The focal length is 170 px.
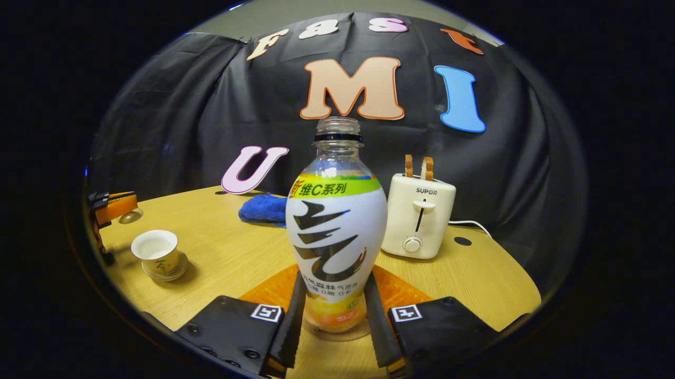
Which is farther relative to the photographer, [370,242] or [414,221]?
[414,221]

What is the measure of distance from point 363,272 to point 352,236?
35 mm

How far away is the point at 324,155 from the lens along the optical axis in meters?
0.094

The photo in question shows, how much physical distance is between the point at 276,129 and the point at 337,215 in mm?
729

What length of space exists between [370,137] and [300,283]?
548 mm

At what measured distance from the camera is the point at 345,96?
52.6 cm

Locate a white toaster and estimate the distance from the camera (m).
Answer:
(420,216), 0.262 m

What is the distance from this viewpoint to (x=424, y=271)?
25.0 centimetres

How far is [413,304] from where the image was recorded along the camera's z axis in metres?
0.073

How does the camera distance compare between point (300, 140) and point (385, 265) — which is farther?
point (300, 140)

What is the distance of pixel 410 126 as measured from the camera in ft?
1.567

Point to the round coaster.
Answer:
[337,335]

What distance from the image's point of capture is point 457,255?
293 millimetres

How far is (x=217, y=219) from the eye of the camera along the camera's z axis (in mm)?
393

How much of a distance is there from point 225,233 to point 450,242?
22.49 inches

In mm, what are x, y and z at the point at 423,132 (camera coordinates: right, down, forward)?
(275, -224, 462)

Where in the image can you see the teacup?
[155, 252]

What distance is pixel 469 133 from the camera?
382 millimetres

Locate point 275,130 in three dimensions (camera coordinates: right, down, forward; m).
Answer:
(-0.281, -0.319, 0.670)

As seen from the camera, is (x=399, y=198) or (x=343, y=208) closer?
(x=343, y=208)

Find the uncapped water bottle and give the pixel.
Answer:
(336,221)
